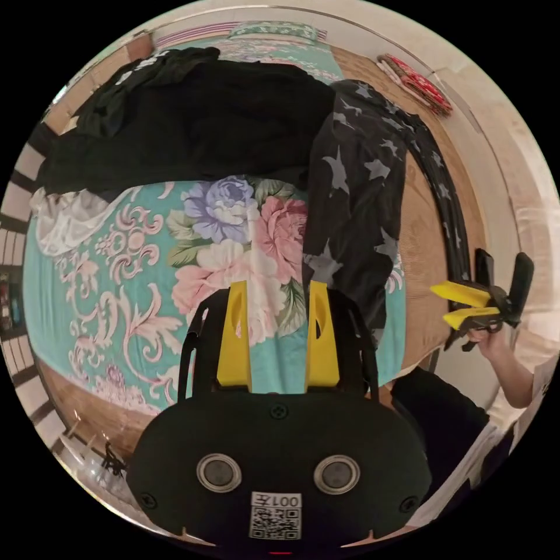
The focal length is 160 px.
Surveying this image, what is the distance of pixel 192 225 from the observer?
250 mm

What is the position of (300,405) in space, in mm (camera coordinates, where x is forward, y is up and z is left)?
(48, -42, -6)

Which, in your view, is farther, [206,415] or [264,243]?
[264,243]

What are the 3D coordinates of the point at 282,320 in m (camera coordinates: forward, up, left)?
(0.270, -0.059, 0.001)

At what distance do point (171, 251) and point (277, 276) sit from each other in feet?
0.628

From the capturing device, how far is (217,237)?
0.256m

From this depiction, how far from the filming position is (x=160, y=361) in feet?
0.756

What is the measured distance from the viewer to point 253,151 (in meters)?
0.204

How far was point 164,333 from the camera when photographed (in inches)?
9.26

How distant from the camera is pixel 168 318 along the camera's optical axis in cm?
23.8

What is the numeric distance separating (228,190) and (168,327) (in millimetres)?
264

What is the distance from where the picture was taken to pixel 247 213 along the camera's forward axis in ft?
0.860

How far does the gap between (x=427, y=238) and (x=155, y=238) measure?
2.196 ft

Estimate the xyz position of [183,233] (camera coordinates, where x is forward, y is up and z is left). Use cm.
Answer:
(24.8, 9.0, 17.4)

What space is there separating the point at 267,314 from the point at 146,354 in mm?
245

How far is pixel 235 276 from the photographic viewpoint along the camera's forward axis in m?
0.256

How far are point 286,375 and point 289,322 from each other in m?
0.099

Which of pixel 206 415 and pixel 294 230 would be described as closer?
pixel 206 415

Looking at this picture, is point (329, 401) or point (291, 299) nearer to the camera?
point (329, 401)

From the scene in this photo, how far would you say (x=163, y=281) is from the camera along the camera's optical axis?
0.240 m

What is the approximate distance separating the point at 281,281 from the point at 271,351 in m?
0.118
